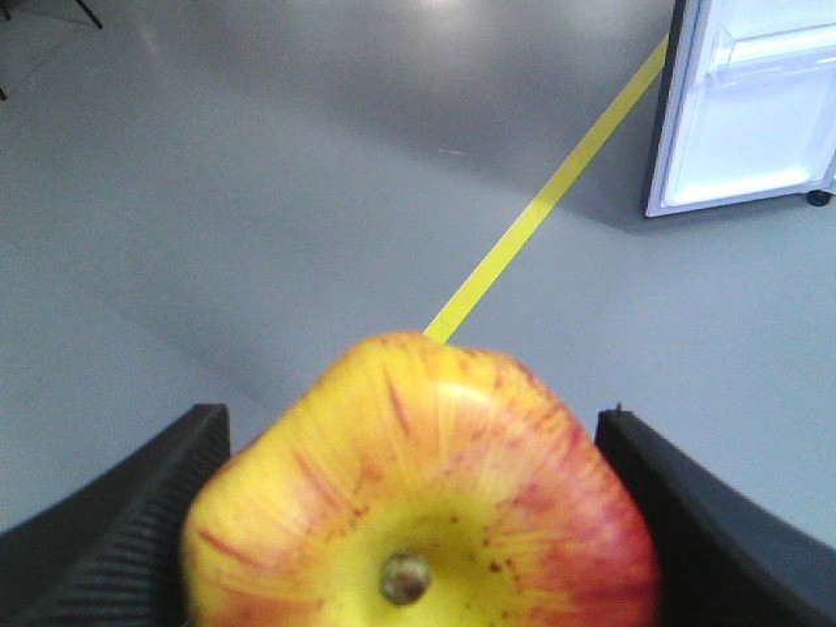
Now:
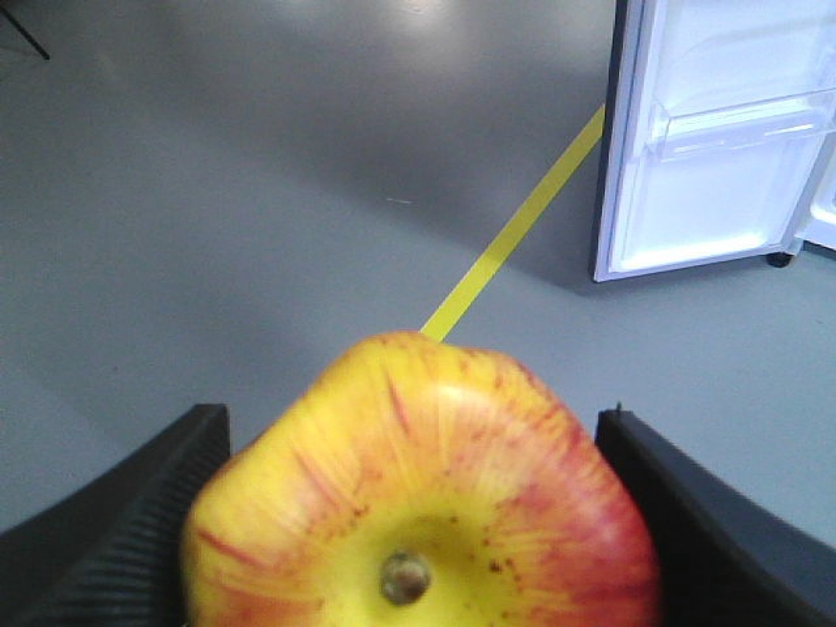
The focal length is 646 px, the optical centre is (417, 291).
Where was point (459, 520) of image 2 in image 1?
moved
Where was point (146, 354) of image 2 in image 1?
[221, 288]
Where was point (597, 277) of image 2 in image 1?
[649, 212]
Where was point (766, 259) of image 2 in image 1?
[806, 197]
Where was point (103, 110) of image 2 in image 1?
[159, 73]
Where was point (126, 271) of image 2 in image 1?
[194, 216]
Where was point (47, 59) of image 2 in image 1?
[100, 28]
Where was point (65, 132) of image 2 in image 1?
[124, 94]
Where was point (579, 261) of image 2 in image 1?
[631, 199]
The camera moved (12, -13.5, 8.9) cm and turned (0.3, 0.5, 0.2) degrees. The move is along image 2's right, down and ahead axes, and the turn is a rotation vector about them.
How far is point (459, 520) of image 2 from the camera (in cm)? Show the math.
Match in image 1: it moved, so can't triangulate
Estimated depth ≈ 9.3 cm
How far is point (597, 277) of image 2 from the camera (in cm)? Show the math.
Match in image 1: (649, 212)
Lens distortion: small
Corrected for the turn = (649, 212) rotated by (-0.3, -0.5, -0.2) degrees = (642, 215)
Disparity in y = 215 − 277 = -62 px
Pixels from centre = 215 − 291 = -76 px
Depth = (focal length × move down − pixels from centre × move ahead) ÷ disparity = (646 × (-13.5) − (-76) × 8.9) ÷ (-62) = (-8721 − (-676.4)) ÷ (-62) = -8044.6 ÷ (-62) = 129.8 cm
